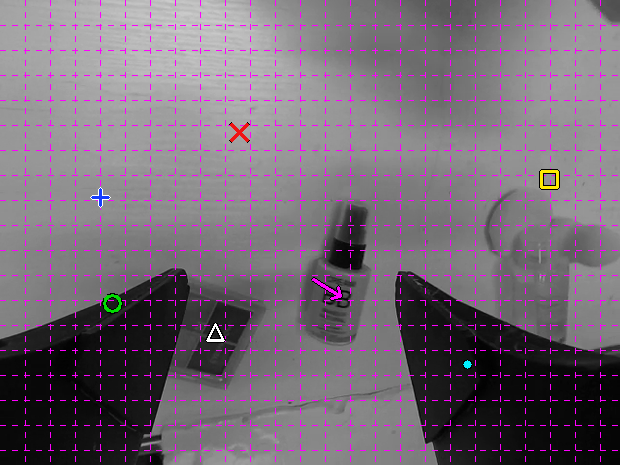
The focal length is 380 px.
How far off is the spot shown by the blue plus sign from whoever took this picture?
Approximately 21.7 centimetres
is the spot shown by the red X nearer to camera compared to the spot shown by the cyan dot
No
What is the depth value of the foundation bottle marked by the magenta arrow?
Approximately 25.3 centimetres
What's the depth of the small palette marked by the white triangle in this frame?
Approximately 25.5 centimetres
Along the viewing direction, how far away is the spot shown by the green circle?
Approximately 10.5 centimetres
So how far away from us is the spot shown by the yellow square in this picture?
Approximately 32.0 centimetres
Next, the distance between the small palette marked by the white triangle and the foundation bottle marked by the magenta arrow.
Approximately 8.7 centimetres
